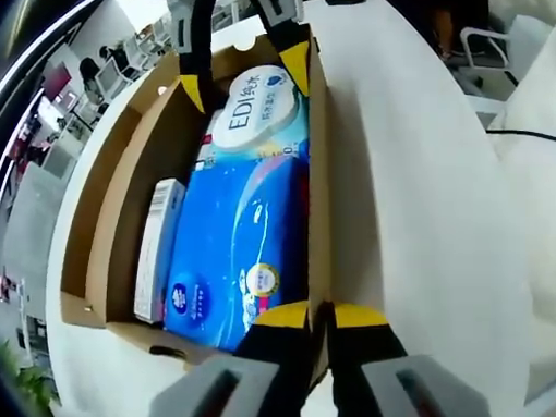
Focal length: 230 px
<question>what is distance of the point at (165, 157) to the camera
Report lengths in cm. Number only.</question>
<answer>20.3</answer>
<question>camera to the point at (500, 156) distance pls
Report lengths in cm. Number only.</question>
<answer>15.1</answer>
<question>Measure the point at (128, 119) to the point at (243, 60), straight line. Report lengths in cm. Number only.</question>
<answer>21.4</answer>
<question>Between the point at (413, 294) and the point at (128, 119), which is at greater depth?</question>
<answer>point at (128, 119)</answer>
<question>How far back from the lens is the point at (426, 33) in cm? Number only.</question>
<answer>64.6</answer>
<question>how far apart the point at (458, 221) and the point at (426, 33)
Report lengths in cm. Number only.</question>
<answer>108.2</answer>
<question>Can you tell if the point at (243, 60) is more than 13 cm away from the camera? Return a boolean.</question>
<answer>true</answer>
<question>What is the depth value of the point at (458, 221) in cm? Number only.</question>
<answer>14.3</answer>
